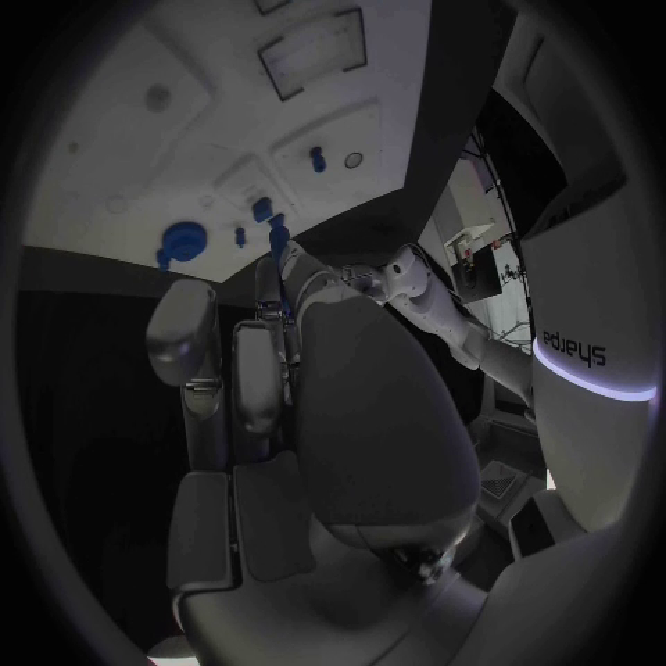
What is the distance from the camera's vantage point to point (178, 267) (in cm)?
22.9

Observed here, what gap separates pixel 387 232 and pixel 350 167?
0.826 ft

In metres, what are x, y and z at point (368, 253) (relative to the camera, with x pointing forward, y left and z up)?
(0.503, -0.115, 0.179)

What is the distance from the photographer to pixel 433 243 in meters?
1.338

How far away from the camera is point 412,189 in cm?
27.0

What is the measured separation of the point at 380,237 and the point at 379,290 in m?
0.136

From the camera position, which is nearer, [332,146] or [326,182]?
[332,146]

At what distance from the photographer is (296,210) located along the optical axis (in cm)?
24.1

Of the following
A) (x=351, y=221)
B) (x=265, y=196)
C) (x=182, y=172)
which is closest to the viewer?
(x=182, y=172)

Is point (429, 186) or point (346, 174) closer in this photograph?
point (346, 174)

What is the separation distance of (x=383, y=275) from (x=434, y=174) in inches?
7.35

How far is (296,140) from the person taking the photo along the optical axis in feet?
0.466

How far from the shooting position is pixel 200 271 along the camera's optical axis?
26.9 cm

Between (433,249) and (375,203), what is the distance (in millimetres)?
1347

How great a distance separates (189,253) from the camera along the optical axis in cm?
19.4

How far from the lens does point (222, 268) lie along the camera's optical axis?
296mm

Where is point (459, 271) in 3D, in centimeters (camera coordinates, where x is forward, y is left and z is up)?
(131.1, -111.2, 41.1)

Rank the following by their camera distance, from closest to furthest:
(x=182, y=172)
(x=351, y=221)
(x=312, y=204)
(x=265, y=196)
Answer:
(x=182, y=172)
(x=265, y=196)
(x=312, y=204)
(x=351, y=221)

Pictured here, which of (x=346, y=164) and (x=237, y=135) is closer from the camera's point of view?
(x=237, y=135)

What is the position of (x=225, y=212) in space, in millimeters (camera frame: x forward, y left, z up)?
(187, 123, 115)

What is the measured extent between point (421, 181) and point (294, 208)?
0.214 meters

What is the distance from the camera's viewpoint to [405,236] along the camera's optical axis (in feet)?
1.542

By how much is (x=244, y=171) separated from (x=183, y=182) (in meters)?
0.061
